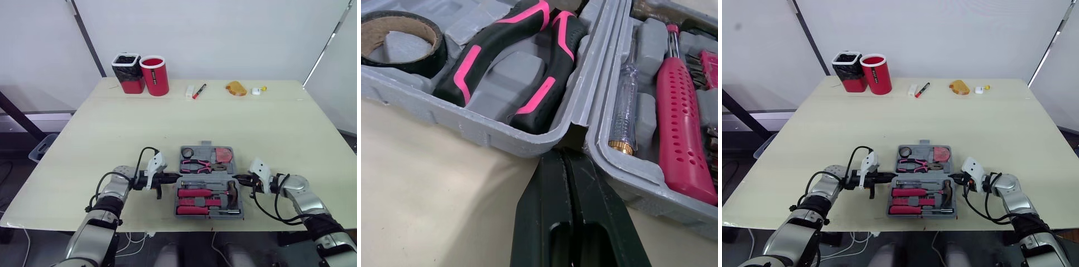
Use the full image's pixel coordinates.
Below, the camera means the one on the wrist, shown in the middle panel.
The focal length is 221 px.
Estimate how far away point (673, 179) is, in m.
0.084
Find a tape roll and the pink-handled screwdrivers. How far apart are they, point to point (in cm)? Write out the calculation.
Tape roll: pixel (440, 53), depth ≈ 10.3 cm
Pink-handled screwdrivers: pixel (684, 128), depth ≈ 10.1 cm
Difference across the image ≈ 12.0 cm
Depth difference = 10.3 - 10.1 = 0.2 cm
Straight-line distance = √(difference across the image² + depth difference²) = √(12.0² + 0.2²) = 12.0 cm
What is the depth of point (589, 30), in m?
0.138
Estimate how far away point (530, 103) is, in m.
0.089
